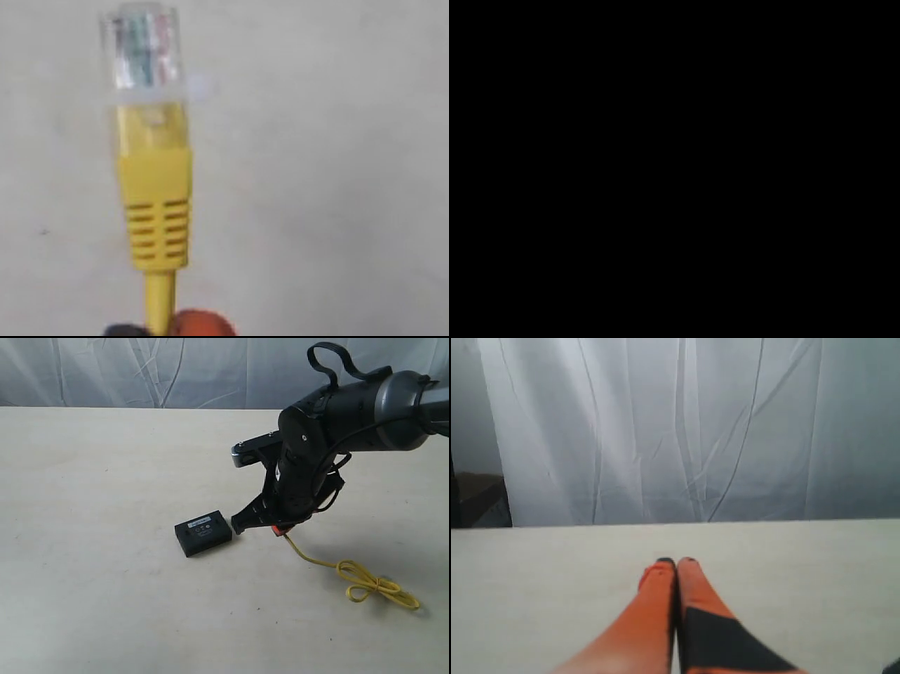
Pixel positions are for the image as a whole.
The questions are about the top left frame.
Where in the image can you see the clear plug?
(144, 48)

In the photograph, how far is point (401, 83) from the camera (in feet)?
0.582

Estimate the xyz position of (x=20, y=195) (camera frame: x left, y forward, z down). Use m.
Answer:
(0.044, 0.165, 0.006)

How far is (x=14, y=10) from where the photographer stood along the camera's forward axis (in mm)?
159

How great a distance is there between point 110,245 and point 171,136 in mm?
70

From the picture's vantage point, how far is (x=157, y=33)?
0.105 m

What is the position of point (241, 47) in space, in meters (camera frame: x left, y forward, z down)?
(-0.004, 0.170, -0.026)

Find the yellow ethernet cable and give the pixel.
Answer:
[155, 209]

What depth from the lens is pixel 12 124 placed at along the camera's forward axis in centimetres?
16.2

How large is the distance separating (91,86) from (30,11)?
2.0 cm

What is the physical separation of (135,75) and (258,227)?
0.257 feet

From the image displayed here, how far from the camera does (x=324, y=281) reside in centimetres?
18.1

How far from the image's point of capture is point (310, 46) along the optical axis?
0.172 m

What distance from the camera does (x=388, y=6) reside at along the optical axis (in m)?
0.175

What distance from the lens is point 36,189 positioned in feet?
0.542

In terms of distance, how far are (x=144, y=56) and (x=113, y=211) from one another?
0.070 metres
